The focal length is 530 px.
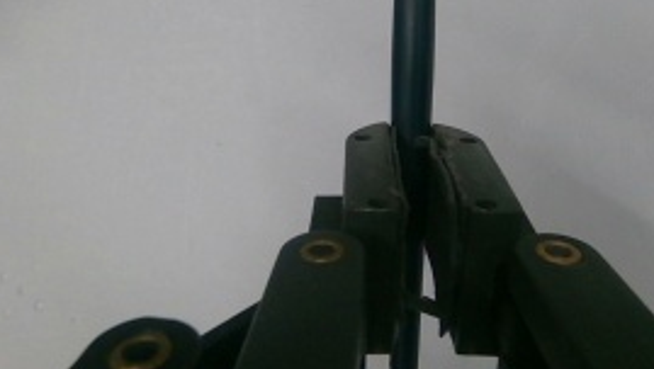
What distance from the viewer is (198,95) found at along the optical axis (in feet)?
0.694

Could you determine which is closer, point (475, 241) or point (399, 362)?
point (475, 241)

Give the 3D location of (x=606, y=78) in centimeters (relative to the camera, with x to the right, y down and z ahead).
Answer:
(8.9, -3.4, 15.9)

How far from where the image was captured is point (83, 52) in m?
0.239

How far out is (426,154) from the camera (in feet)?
0.288

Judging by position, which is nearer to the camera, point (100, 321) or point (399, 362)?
point (399, 362)

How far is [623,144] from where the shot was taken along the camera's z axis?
152mm

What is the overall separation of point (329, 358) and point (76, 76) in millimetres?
224

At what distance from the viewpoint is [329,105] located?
0.190 meters

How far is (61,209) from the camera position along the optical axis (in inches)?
8.54

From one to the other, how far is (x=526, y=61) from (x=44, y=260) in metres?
0.192

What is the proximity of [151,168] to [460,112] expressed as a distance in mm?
118

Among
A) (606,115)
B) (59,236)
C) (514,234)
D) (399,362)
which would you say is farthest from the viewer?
(59,236)

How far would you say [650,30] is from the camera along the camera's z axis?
159 mm

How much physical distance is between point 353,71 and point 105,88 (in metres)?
0.109

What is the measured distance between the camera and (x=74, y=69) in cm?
23.8

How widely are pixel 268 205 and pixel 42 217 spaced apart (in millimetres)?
98

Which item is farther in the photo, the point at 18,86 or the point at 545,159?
the point at 18,86

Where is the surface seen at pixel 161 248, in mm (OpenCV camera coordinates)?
(-59, 23, 197)

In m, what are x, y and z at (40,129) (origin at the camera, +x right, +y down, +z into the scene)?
(-0.122, -0.024, 0.233)

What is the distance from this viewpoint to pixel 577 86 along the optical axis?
0.531 ft

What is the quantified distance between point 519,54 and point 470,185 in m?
0.116

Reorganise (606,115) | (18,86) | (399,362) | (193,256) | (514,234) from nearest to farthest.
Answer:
(514,234) < (399,362) < (606,115) < (193,256) < (18,86)
